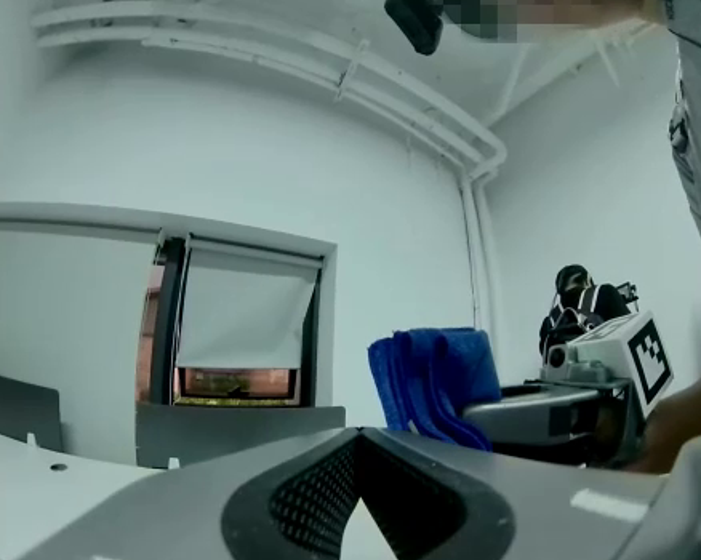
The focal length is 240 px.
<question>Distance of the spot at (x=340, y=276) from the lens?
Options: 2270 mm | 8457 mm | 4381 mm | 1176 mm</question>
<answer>1176 mm</answer>
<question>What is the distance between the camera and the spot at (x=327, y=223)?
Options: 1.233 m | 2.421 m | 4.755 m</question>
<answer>1.233 m</answer>
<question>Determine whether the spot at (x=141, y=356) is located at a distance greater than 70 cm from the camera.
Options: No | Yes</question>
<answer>Yes</answer>
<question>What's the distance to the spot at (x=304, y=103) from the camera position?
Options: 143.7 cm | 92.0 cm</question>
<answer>143.7 cm</answer>
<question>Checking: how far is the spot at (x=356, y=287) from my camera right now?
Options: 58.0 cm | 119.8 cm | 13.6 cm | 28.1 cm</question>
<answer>119.8 cm</answer>
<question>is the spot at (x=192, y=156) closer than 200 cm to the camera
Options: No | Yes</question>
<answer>Yes</answer>
